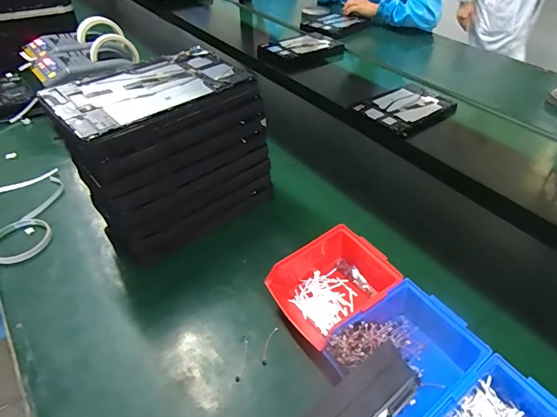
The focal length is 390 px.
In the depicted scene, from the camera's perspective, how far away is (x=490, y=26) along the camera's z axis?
60.13 inches

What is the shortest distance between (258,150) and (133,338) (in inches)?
12.14

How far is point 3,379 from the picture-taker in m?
1.31

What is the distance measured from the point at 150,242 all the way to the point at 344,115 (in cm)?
52.4

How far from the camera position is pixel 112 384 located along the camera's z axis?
19.06 inches

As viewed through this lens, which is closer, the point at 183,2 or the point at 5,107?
the point at 5,107

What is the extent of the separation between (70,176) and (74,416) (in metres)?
0.44

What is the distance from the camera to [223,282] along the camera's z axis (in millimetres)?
569

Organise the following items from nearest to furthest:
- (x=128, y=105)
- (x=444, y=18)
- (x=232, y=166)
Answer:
(x=128, y=105)
(x=232, y=166)
(x=444, y=18)

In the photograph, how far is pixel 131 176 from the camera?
1.654 ft

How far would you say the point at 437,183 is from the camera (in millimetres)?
757

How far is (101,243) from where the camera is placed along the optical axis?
25.31 inches

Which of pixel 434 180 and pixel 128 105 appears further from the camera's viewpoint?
pixel 434 180

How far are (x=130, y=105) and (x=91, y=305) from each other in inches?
10.66

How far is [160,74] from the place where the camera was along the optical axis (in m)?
0.56

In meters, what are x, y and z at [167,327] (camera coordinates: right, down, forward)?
(-0.138, 0.149, 0.528)

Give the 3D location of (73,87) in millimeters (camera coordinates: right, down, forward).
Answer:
(-269, -161, 537)

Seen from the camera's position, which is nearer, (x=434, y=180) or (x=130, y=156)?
(x=130, y=156)

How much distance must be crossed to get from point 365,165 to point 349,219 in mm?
198

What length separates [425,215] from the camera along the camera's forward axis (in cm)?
78.5

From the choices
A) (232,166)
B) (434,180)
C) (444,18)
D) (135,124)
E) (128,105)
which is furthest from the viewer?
(444,18)

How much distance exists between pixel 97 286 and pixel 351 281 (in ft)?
1.16

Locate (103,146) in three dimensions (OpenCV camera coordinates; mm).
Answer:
(-197, -71, 460)
